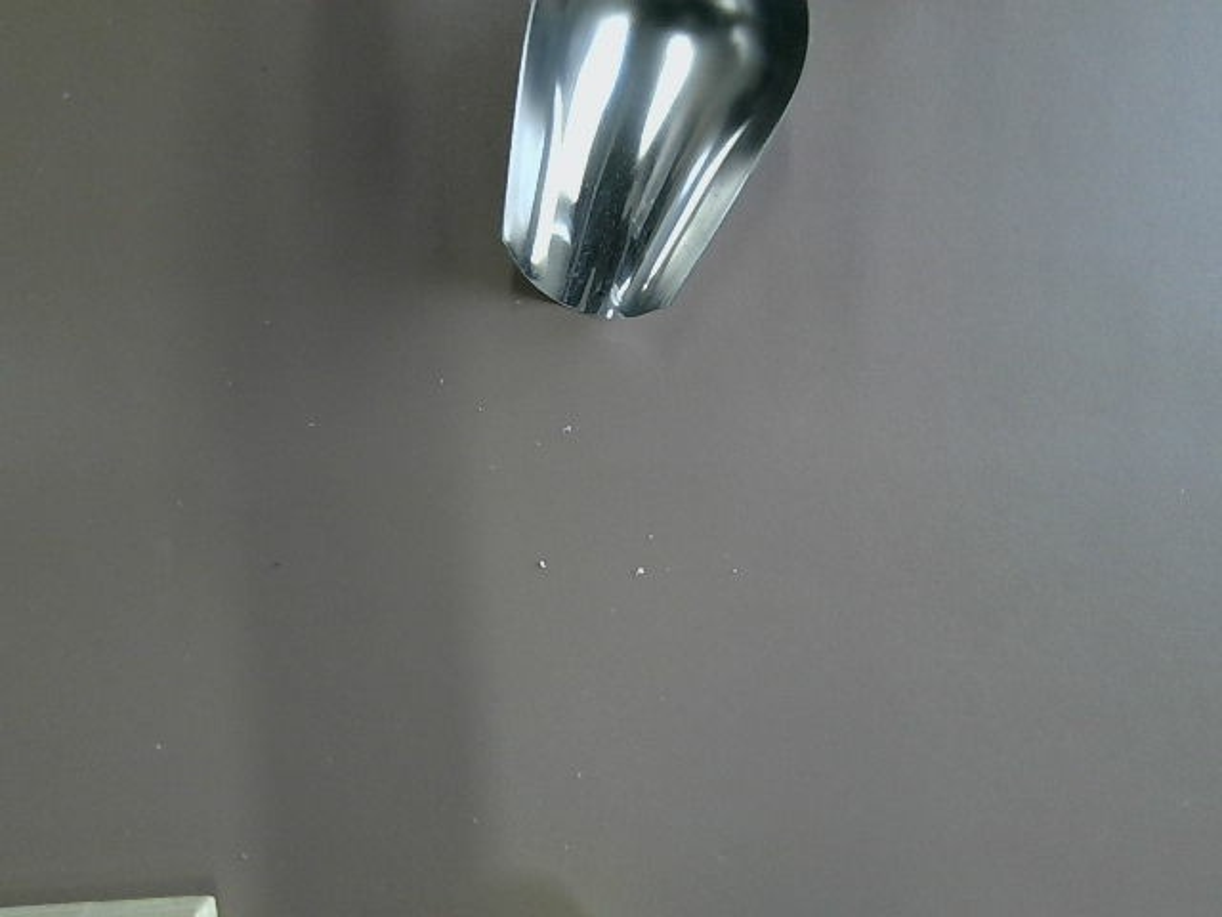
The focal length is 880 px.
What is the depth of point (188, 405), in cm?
34.7
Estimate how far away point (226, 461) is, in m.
0.348
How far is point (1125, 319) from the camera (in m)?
0.347
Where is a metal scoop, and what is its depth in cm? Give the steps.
Position in the image: (652, 100)
Endpoints: (512, 137), (755, 164)
Size in the image = sqrt((755 - 512)**2 + (164 - 137)**2) = 244 px
True size ~ 8.6 cm
Depth = focal length * true size / size in the image = 880 * 8.6 / 244 = 31.0 cm
